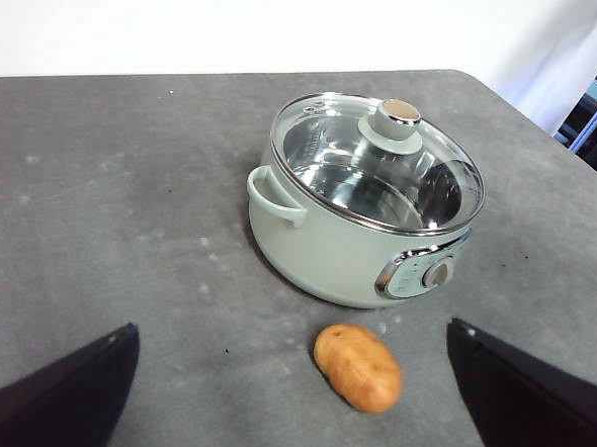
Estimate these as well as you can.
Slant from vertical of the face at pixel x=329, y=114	25°
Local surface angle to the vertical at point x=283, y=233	3°
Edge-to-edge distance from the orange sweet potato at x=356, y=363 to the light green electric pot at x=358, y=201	3.6 centimetres
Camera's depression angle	42°
